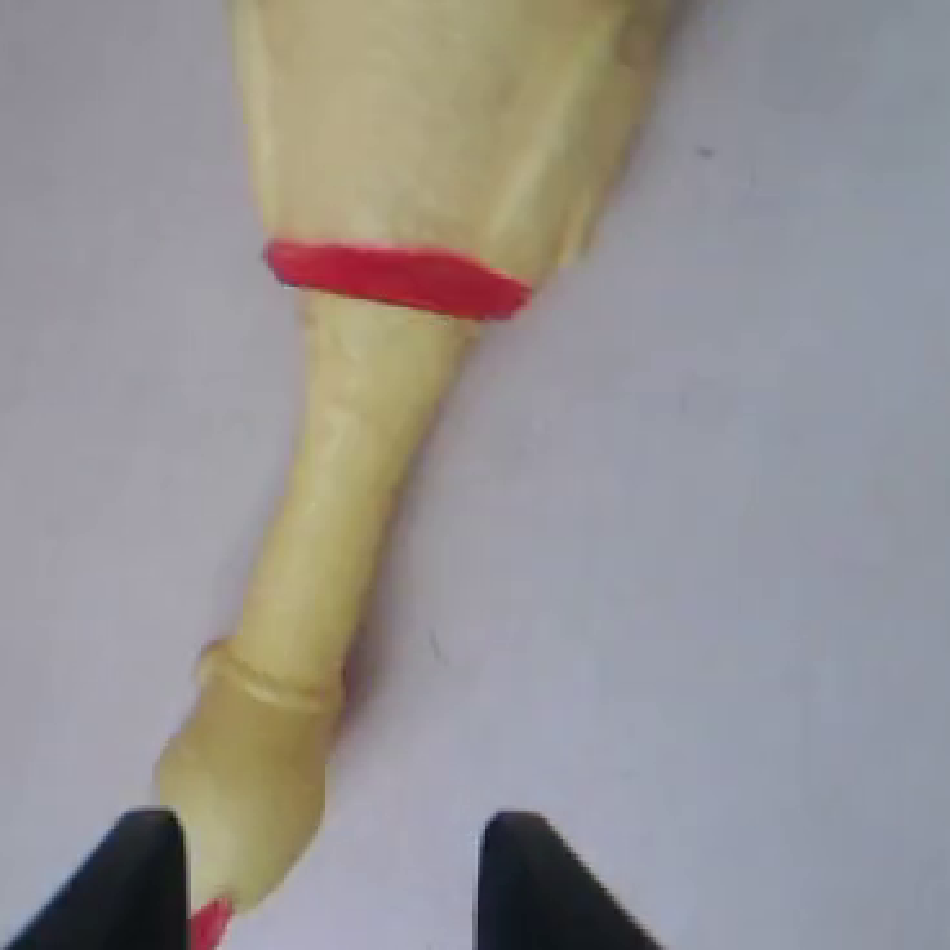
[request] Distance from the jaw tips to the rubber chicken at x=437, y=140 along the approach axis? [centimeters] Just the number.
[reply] 13.6
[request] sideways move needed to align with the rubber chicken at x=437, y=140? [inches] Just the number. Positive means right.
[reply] 0.7
